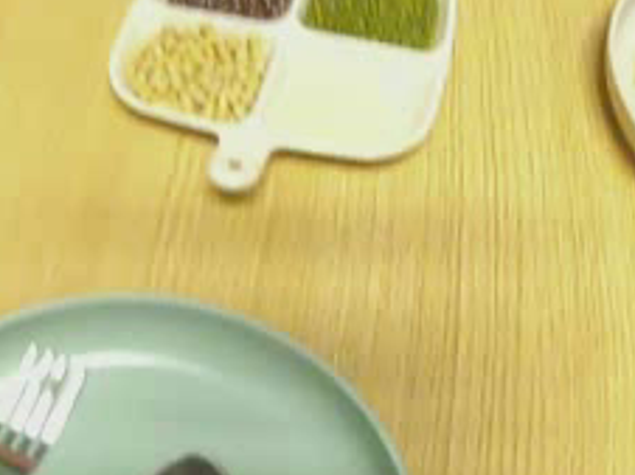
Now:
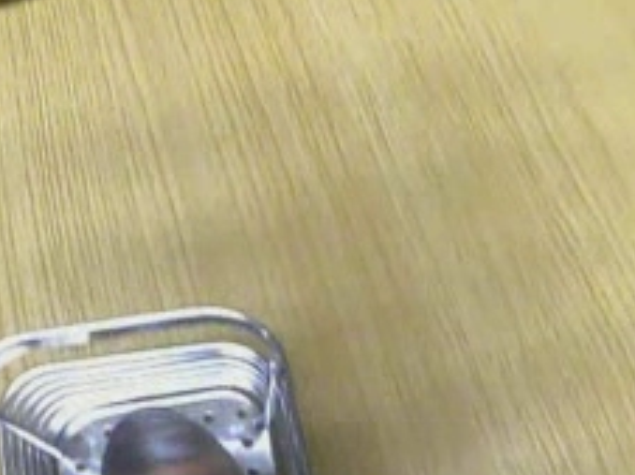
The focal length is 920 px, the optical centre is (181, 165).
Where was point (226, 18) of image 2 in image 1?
out of view
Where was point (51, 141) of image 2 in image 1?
out of view
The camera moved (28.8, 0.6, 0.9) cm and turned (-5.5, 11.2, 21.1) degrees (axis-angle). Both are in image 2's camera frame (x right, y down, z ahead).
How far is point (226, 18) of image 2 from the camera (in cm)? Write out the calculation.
In image 1: out of view, so can't triangulate
Depth by eye ~ 37.0 cm
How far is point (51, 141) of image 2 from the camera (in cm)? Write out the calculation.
In image 1: out of view, so can't triangulate
Depth by eye ~ 35.1 cm
